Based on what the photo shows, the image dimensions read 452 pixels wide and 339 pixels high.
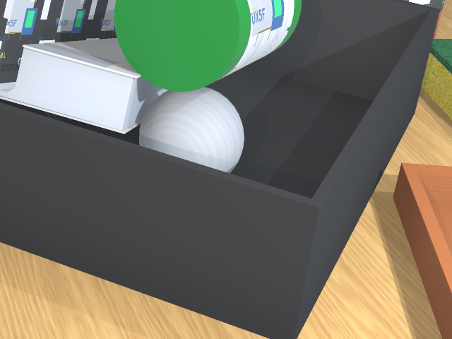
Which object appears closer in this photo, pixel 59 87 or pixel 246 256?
pixel 246 256

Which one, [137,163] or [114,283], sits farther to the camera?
[114,283]

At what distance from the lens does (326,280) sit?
444 millimetres

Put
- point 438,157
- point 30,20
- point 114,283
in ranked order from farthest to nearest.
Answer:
point 438,157
point 30,20
point 114,283

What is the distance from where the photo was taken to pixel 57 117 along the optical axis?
1.749ft

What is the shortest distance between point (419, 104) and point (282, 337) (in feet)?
0.904

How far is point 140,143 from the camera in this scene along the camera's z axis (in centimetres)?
48.2

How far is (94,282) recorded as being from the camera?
426 millimetres

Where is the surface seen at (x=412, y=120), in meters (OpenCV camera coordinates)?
(0.124, -0.033, 0.604)

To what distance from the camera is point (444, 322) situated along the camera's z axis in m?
0.417

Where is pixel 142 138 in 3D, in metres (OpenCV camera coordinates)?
(-0.044, -0.016, 0.477)

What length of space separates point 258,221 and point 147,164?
0.175ft

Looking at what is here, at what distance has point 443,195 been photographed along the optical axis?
0.510 meters

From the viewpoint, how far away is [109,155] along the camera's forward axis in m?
0.393

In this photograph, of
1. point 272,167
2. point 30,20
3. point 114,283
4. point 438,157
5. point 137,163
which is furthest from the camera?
point 438,157

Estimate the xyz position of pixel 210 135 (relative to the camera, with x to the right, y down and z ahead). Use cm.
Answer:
(-0.8, -1.8, 46.3)

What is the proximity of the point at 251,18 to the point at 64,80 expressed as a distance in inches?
3.95

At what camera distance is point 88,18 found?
1.685ft

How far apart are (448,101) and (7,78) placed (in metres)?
0.301

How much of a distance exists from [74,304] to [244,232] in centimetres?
8.8

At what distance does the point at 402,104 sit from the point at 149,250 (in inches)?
7.75

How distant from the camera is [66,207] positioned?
0.417 metres
